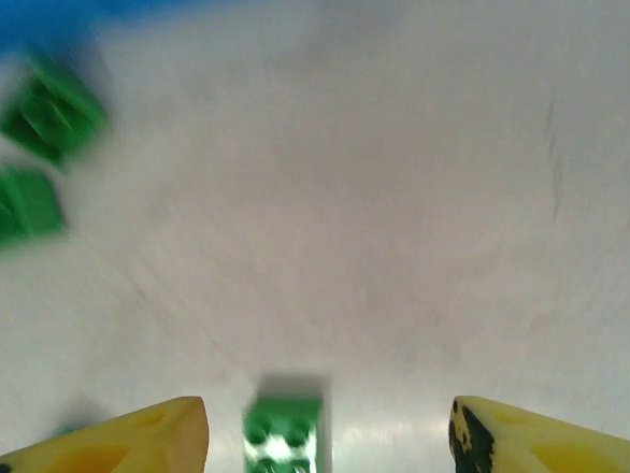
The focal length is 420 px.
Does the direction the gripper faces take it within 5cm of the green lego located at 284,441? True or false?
False
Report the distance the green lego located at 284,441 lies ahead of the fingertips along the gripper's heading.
About 2.1in
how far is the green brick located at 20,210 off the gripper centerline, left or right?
Left: 5.0in
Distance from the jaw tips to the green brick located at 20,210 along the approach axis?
About 3.9in
